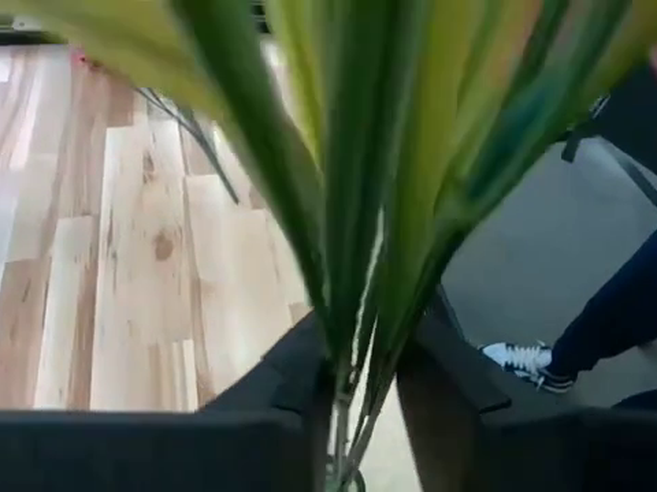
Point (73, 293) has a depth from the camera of 43.1 cm.
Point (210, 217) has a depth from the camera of 50.3 cm.
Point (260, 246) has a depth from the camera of 48.7 cm.
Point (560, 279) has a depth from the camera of 153.9 cm.
